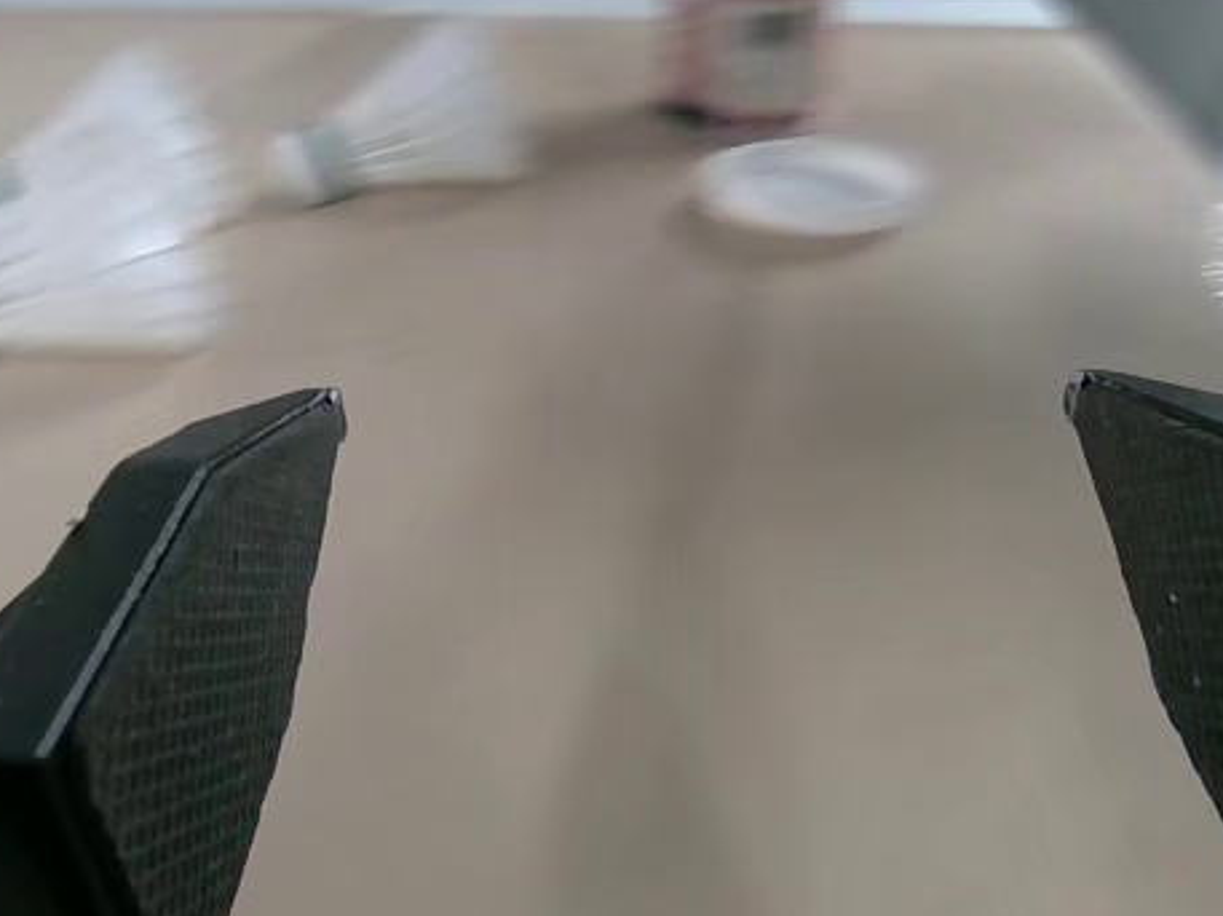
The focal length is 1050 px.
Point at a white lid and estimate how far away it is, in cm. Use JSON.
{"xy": [820, 188], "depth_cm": 36.3}
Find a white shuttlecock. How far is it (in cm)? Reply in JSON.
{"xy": [434, 121], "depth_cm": 37.1}
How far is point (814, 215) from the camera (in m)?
0.34
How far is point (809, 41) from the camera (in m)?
0.43
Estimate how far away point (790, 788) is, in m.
0.15
